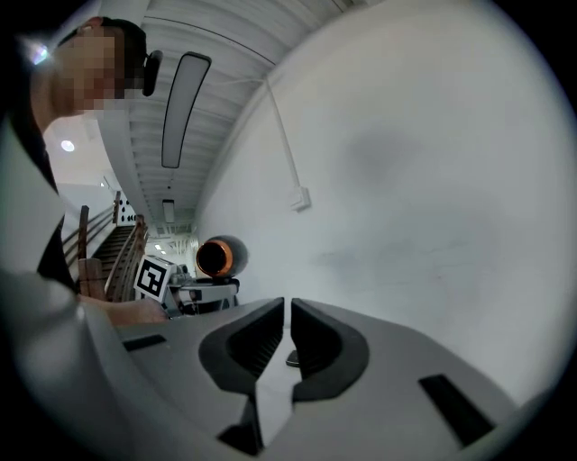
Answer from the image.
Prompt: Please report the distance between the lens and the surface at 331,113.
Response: Roughly 0.470 metres.

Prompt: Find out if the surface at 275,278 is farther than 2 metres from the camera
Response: No.

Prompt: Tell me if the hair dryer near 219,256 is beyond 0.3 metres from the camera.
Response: No.

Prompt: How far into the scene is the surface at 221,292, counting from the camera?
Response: Roughly 0.210 metres.

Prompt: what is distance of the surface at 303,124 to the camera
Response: Roughly 0.576 metres.

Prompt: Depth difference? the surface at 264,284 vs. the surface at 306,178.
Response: Roughly 0.291 metres.

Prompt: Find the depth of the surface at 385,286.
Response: Roughly 0.384 metres.

